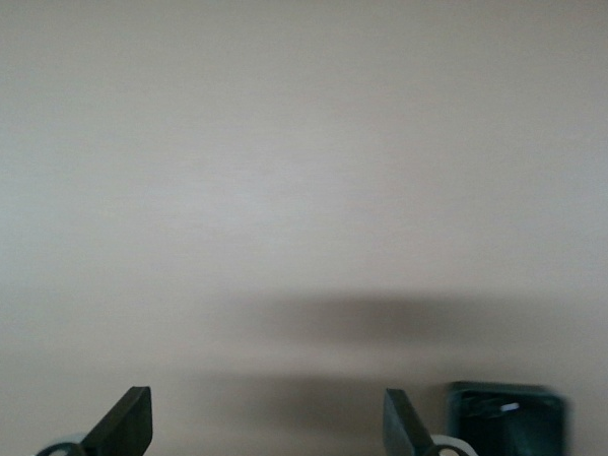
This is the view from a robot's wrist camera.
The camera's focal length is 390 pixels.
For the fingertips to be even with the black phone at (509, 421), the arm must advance 6.5 centimeters.
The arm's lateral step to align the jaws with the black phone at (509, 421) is 13.9 centimeters right.
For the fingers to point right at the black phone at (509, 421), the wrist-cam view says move down.
